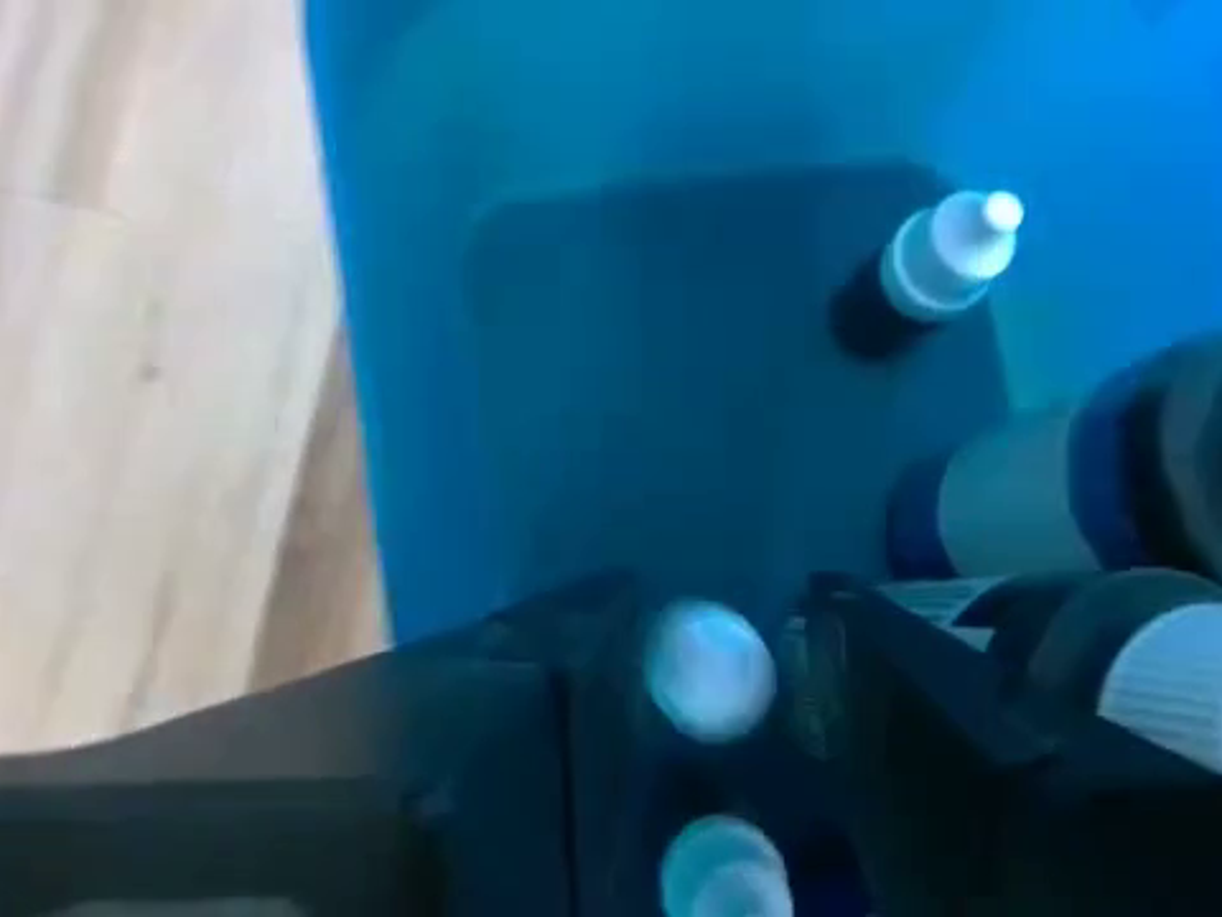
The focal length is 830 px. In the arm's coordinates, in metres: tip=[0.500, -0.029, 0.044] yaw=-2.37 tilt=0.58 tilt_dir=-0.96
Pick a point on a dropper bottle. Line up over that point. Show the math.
Dropper bottle: pixel (711, 668)
Going straight down, the gripper lands at: (687, 611)
Offset right in the picture ~ 0.001 m
Offset up in the picture ~ -0.009 m
Picture right, in the arm's axes = (cos(yaw), sin(yaw)) = (cos(-2.37), sin(-2.37)) = (-0.717, -0.697)
Picture up, in the arm's axes = (-sin(yaw), cos(yaw)) = (0.697, -0.717)
Move = offset right * picture right + offset up * picture up = 0.001 * (-0.717, -0.697) + (-0.009) * (0.697, -0.717) = (-0.007, 0.006) m
Target = tip + move = (0.500, -0.029) + (-0.007, 0.006) = (0.493, -0.023) m
Distance to move = sqrt((-0.007)**2 + 0.006**2) = 0.009 m
Lined up to begin with (within 0.02 m)? 0.009 < 0.02, so yes
